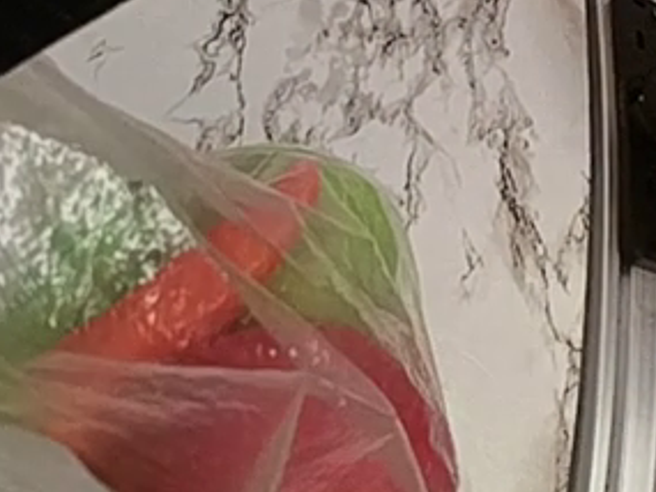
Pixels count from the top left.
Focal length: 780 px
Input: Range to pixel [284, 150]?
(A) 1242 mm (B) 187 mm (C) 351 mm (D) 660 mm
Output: C
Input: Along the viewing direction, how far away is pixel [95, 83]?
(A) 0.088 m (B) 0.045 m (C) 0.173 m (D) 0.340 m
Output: D
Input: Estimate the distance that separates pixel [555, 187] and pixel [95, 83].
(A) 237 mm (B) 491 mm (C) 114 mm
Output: A
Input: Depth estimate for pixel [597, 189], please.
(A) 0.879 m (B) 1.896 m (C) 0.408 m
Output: C
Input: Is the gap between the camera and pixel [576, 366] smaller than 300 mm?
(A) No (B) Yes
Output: A
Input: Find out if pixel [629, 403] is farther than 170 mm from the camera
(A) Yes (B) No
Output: A
